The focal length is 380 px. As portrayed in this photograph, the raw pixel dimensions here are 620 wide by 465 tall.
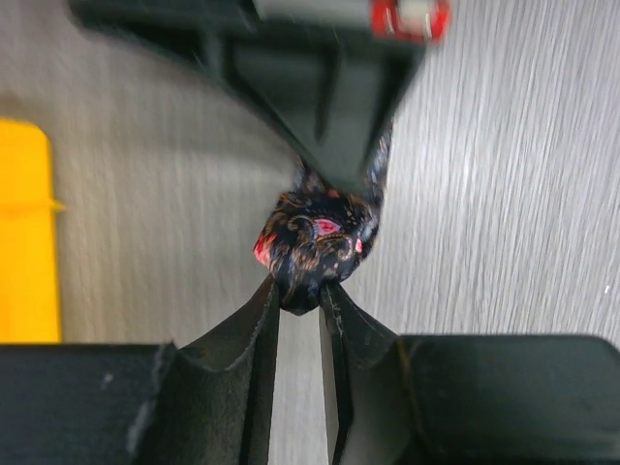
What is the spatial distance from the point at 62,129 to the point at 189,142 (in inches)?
2.48

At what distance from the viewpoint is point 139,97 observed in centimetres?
18.0

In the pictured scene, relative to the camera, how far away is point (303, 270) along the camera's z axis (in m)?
0.13

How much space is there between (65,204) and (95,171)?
0.94 inches

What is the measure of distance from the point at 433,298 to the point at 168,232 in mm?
141

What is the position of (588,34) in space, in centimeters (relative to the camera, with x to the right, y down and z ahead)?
(12.6, -9.1, 17.0)

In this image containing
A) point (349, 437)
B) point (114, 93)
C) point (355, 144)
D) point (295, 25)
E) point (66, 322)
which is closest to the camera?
point (349, 437)

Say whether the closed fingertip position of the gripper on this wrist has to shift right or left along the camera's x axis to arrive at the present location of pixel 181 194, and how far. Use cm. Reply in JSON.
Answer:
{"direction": "left", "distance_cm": 6.1}

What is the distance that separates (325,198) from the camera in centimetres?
15.7

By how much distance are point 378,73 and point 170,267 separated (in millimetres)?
139

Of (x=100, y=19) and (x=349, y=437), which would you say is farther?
(x=100, y=19)

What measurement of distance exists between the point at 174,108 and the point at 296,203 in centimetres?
8.2

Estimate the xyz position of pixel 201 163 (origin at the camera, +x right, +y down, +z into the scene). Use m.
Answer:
(-0.053, -0.035, 0.186)

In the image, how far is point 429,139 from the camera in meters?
0.18

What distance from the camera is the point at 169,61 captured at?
0.579ft

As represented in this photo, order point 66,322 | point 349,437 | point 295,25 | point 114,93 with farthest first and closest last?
point 66,322 → point 114,93 → point 295,25 → point 349,437

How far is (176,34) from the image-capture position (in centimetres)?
10.9

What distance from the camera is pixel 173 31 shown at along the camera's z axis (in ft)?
0.36

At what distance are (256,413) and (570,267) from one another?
7.60 inches

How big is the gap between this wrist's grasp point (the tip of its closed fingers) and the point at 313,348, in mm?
70

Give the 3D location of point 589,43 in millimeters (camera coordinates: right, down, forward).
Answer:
(127, -87, 171)

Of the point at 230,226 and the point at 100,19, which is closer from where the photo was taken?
the point at 100,19

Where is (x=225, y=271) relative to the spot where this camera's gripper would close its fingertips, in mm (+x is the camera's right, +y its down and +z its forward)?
(-41, 1, 47)

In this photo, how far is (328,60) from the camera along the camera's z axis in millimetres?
121

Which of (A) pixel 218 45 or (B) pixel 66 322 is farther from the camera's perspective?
(B) pixel 66 322

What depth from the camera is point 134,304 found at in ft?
0.66

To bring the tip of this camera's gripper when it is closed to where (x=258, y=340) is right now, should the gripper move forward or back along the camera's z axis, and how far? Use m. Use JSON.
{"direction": "back", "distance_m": 0.067}
